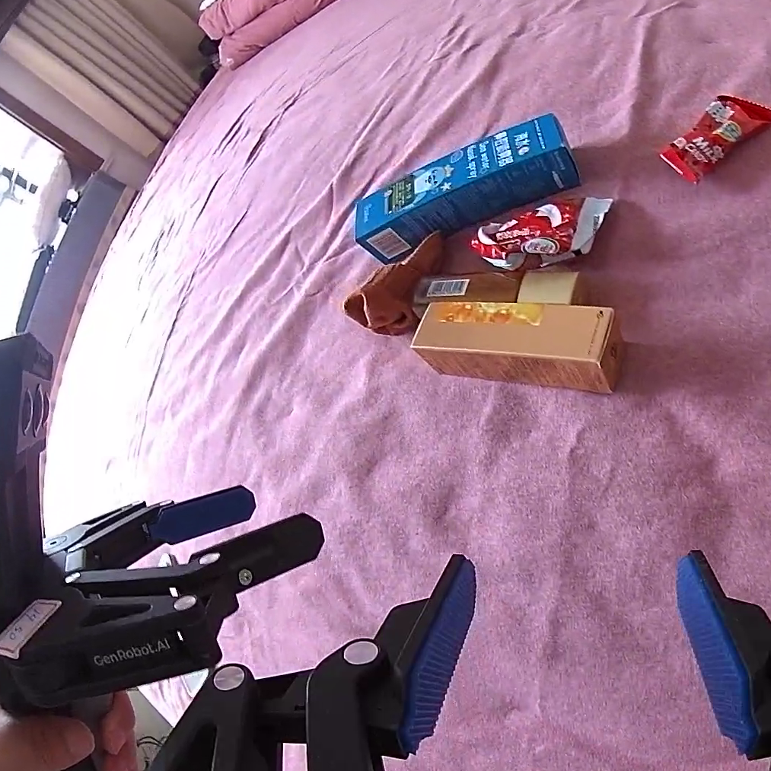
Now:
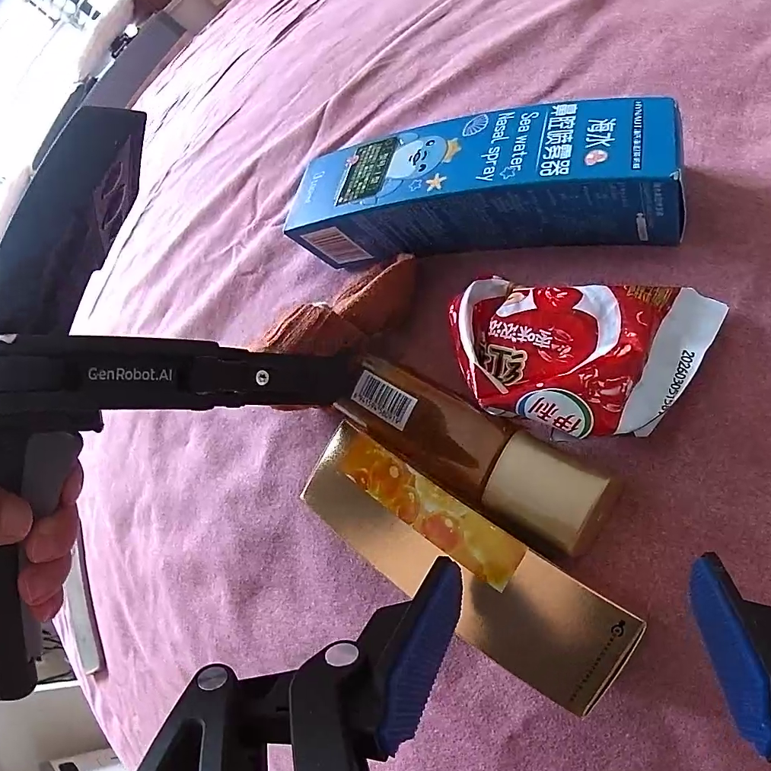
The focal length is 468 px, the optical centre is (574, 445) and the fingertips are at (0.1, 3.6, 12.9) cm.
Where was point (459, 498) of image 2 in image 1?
[506, 302]
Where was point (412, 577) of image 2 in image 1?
[490, 344]
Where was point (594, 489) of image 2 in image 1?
[569, 276]
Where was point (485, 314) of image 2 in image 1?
[493, 232]
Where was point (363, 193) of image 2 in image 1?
[404, 204]
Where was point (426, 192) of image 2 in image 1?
[443, 191]
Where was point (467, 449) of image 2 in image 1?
[503, 286]
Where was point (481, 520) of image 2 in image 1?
[519, 305]
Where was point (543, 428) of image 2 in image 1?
[537, 257]
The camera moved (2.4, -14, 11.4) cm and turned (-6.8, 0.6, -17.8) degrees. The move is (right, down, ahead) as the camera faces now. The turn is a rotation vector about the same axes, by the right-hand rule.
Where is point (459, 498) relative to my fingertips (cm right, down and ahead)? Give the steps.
Match in image 1: (506, 302)
Lens distortion: small
Without the rotation = (506, 302) rotated by (6.8, -0.6, 17.8) degrees = (556, 224)
Parallax in y = 224 − 498 = -274 px
Pixels from centre = 224 − 445 = -221 px
Depth = (focal length × move down − pixels from centre × move ahead) ÷ parallax = (468 × (-14) − (-221) × 11.4) ÷ (-274) = (-6552 − (-2519.4)) ÷ (-274) = -4032.6 ÷ (-274) = 14.7 cm
Right of the camera = (x − centre x) × depth ÷ focal length = (459 − 574) × 14.7 ÷ 468 = -3.6 cm
Down from the camera = (y − centre y) × depth ÷ focal length = (498 − 445) × 14.7 ÷ 468 = 1.7 cm
Offset = (right, down, depth) − fingertips = (-3.6, 1.7, 14.7) − (0.1, 3.6, 12.9) = (-3.7, -1.9, 1.8) cm
Between the fingers? no
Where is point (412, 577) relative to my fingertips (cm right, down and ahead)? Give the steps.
Match in image 1: (490, 344)
Lens distortion: small
Without the rotation = (490, 344) rotated by (6.8, -0.6, 17.8) degrees = (527, 262)
Parallax in y = 262 − 577 = -315 px
Pixels from centre = 262 − 445 = -183 px
Depth = (focal length × move down − pixels from centre × move ahead) ÷ parallax = (468 × (-14) − (-183) × 11.4) ÷ (-315) = (-6552 − (-2086.2)) ÷ (-315) = -4465.8 ÷ (-315) = 14.2 cm
Right of the camera ≈ -5.3 cm
Down from the camera ≈ 4.3 cm
Offset = (right, down, depth) − fingertips = (-5.3, 4.3, 14.2) − (0.1, 3.6, 12.9) = (-5.4, 0.7, 1.3) cm
Between the fingers? no
